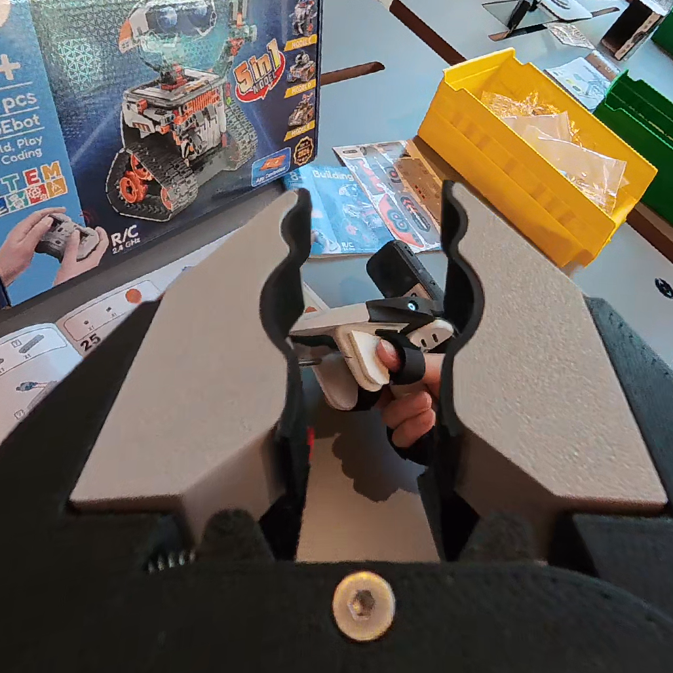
From this vantage point, how far off is point [660, 466]? Reply in plain English. Answer: Relative to the camera, point [660, 466] sits at a depth of 67 mm.
Please report the distance between the lens and point [347, 490]. Reply in plain English. Answer: Judging by eye, point [347, 490] is 420 mm from the camera.
point [323, 90] vs point [266, 603], which is further away
Reply in plain English. Answer: Comparing how far point [323, 90] and point [266, 603] are from the camera, the farther is point [323, 90].
need distance point [660, 466] to point [266, 603]
Reply in plain English. Answer: The straight-line distance between point [660, 466] and point [266, 603] is 49 mm.
